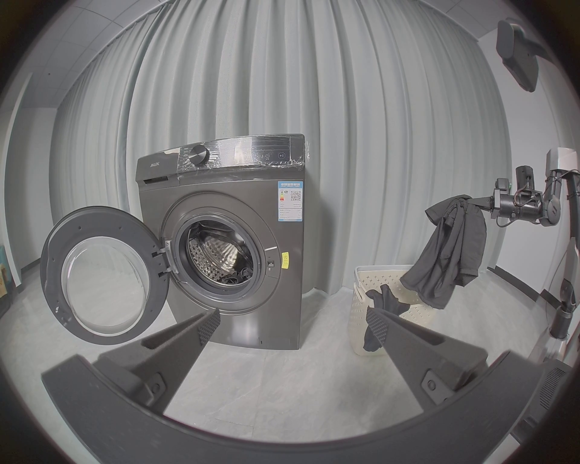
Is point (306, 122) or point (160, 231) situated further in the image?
point (306, 122)

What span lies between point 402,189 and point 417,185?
157 millimetres

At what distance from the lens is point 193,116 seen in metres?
0.73

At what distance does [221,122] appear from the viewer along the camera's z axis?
2.551ft

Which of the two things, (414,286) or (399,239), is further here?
(399,239)

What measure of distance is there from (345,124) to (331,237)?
63.9cm

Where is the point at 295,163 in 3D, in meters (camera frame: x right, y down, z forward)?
(0.015, -0.175, 0.386)

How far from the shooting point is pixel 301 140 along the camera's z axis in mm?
379

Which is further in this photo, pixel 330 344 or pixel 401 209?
pixel 401 209

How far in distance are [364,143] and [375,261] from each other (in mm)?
747

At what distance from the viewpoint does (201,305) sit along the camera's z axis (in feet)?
1.78

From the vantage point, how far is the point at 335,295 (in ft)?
3.29

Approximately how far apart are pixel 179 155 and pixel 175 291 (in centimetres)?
51.9

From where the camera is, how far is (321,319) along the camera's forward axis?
0.81 meters

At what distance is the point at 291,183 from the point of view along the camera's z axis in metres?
0.41

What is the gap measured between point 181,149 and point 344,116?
77.2 centimetres

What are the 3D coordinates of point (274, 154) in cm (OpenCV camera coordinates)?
(-4.0, -20.3, 38.4)

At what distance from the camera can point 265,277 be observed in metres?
0.50

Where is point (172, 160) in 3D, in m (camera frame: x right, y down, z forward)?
(-0.368, -0.222, 0.391)

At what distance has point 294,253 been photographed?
46.7cm

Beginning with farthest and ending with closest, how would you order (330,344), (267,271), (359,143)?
(359,143), (330,344), (267,271)

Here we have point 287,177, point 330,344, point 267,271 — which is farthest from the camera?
point 330,344

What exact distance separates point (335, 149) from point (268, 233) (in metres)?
0.63
